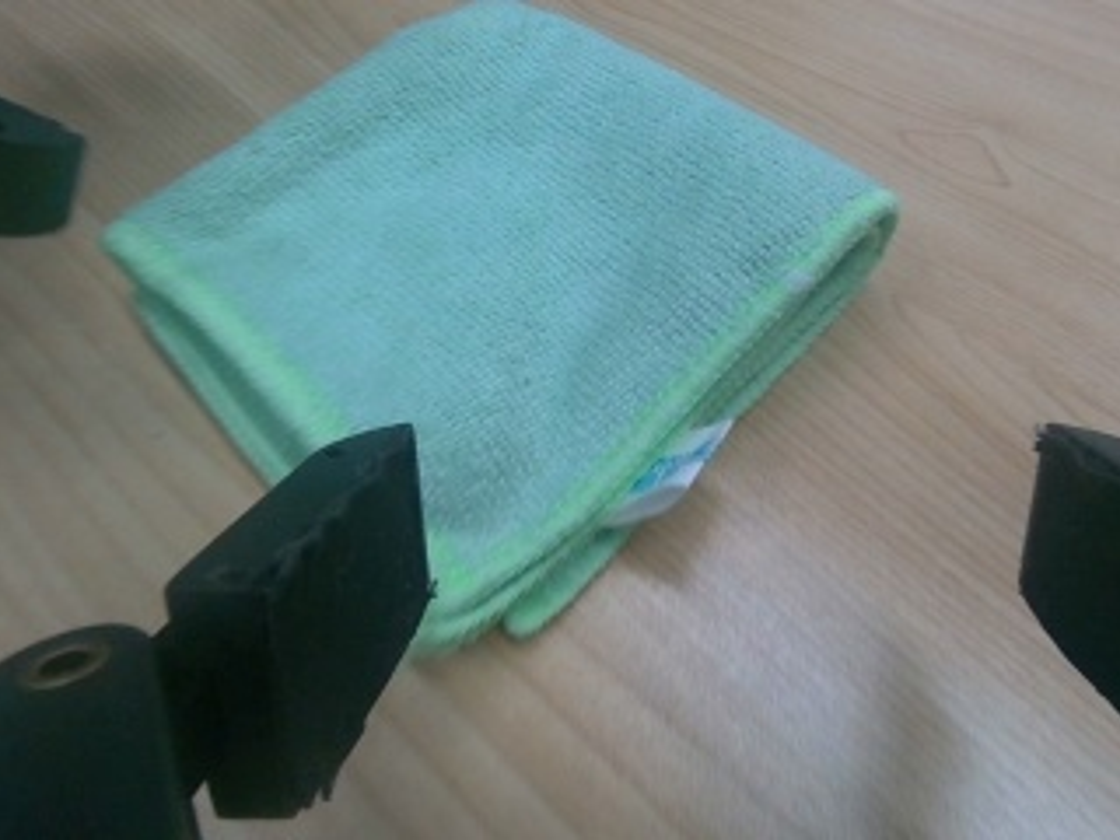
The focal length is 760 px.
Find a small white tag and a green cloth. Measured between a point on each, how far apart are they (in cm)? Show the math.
Small white tag: pixel (666, 481), depth ~ 12.9 cm
Green cloth: pixel (516, 253), depth ~ 15.9 cm
Offset in the image plane ~ 5.5 cm
Depth offset = 15.9 - 12.9 = 3.0 cm
Straight-line distance = sqrt(offset in the image plane**2 + depth offset**2) = sqrt(5.5**2 + 3.0**2) = 6.3 cm
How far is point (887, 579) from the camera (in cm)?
13.7
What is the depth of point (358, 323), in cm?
15.4
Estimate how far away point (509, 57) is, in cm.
17.7
